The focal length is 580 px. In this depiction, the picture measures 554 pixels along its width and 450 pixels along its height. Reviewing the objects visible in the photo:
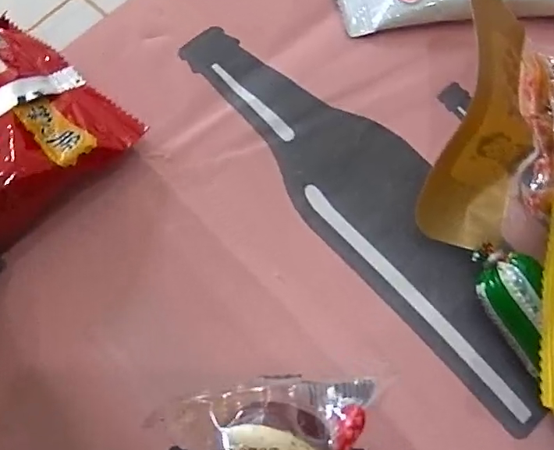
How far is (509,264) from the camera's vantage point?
0.523ft

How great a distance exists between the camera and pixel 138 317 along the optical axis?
173 millimetres

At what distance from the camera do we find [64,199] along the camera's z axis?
0.18 m

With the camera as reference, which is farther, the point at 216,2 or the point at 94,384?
the point at 216,2

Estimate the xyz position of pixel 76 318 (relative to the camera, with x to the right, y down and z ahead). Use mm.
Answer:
(-63, 28, 173)

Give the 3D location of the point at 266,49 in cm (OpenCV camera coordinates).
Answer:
(-0.4, -6.3, 20.1)

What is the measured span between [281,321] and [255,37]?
10.1cm

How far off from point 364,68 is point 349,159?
3.6cm

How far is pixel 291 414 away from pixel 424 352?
0.194ft

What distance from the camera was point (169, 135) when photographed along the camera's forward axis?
19.1 cm

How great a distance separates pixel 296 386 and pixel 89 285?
0.260ft

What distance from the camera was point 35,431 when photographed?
0.533 ft

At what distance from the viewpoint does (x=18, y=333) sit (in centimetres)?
17.2

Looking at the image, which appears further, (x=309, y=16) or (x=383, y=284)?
(x=309, y=16)

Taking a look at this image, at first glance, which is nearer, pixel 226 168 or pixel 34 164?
pixel 34 164

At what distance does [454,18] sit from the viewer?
0.20m

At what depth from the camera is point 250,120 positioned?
193 millimetres
